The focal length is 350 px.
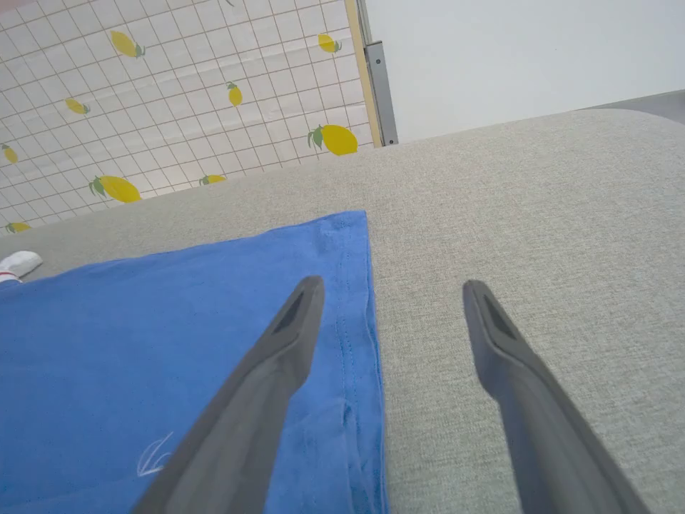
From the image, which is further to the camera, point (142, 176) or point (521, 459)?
point (142, 176)

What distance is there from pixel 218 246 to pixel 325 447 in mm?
186

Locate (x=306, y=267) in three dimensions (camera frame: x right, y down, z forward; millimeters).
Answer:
(-23, 7, 240)

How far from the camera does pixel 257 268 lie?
25.2cm

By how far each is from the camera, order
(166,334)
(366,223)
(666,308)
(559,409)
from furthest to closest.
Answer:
(366,223)
(166,334)
(666,308)
(559,409)

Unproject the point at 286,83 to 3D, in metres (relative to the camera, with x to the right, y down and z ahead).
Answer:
(-0.123, -0.389, 0.805)

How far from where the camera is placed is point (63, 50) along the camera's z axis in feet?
2.527

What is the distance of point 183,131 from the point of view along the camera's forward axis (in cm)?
87.7

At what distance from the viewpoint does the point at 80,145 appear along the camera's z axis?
90.1cm

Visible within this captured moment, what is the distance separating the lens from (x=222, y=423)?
0.066 meters

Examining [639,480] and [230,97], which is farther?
[230,97]

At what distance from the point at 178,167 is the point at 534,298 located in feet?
3.104

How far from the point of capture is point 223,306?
233 millimetres

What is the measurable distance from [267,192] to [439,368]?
0.856ft

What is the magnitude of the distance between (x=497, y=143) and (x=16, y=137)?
3.587ft

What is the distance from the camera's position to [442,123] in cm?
101.5

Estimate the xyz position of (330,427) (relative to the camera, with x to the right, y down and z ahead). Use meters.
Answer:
(-0.005, 0.073, 0.153)

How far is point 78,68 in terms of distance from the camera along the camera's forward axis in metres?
0.793

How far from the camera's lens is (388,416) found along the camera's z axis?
15.5 cm

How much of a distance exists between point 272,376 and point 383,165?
11.92 inches

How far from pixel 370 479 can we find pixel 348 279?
0.374 ft

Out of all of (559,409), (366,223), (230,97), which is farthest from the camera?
(230,97)
